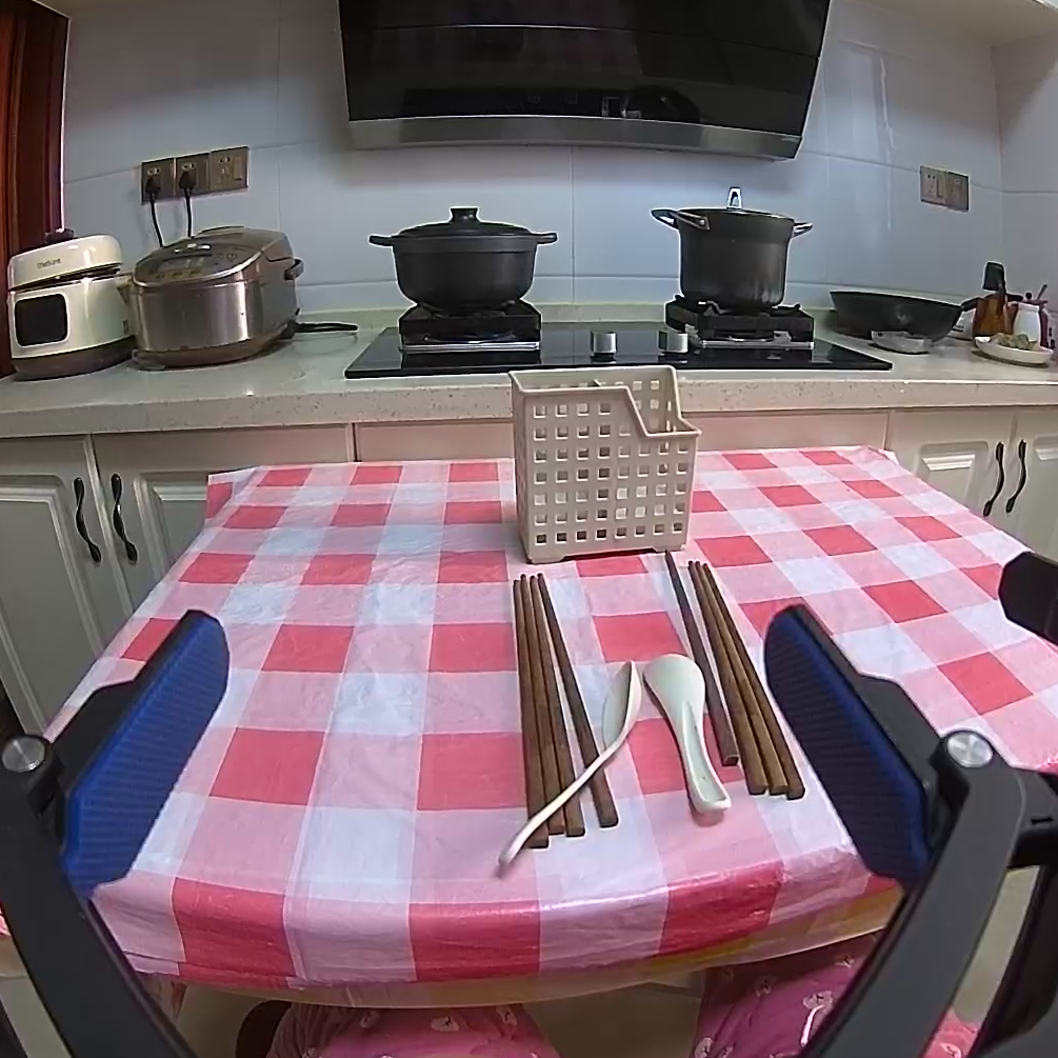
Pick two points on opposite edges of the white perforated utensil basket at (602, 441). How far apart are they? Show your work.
Physical span ~ 14.9 cm
Edge pixels: (515, 467), (695, 460)
Span in pixels = sqrt((695 - 515)**2 + (467 - 460)**2) = 180 px
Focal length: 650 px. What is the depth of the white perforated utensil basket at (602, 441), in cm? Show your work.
Distance = focal length * physical span / span in pixels = 650 * 14.9 / 180 = 53.8 cm
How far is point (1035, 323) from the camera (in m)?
1.023
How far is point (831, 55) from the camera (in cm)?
118.6
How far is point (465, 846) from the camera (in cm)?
25.9
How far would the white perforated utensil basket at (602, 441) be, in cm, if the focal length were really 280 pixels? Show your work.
Distance = focal length * physical span / span in pixels = 280 * 14.9 / 180 = 23.2 cm
